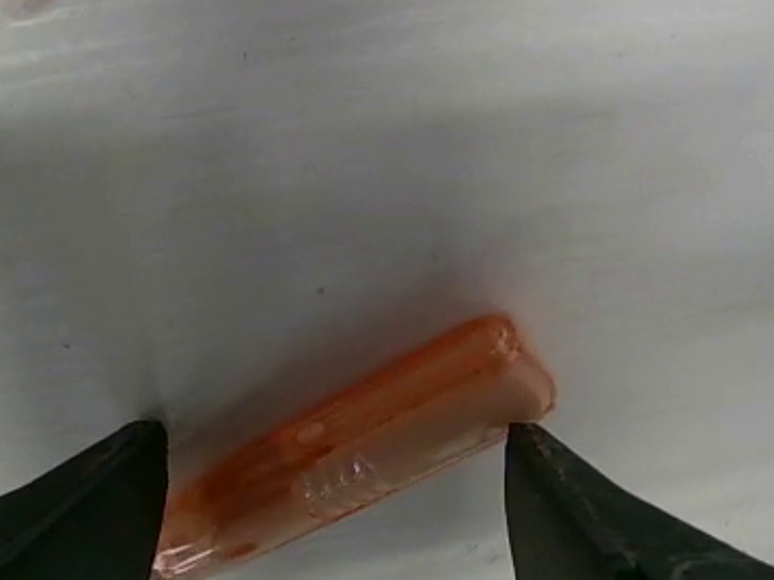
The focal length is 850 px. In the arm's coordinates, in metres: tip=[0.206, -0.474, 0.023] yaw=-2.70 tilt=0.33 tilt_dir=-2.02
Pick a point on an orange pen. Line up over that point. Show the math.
Orange pen: pixel (436, 406)
Where the gripper would land: (330, 439)
Offset right in the picture ≈ 0.019 m
Offset up in the picture ≈ 0.007 m
Picture right, in the arm's axes = (cos(yaw), sin(yaw)) = (cos(-2.70), sin(-2.70)) = (-0.904, -0.427)
Picture up, in the arm's axes = (-sin(yaw), cos(yaw)) = (0.427, -0.904)
Move = offset right × picture right + offset up × picture up = 0.019 × (-0.904, -0.427) + 0.007 × (0.427, -0.904) = (-0.014, -0.014) m
Target = tip + move = (0.206, -0.474) + (-0.014, -0.014) = (0.192, -0.488) m
Length of the move = √((-0.014)² + (-0.014)²) = 0.01980 m
Lined up already (within 0.02 m)? 0.01980 < 0.02, so yes
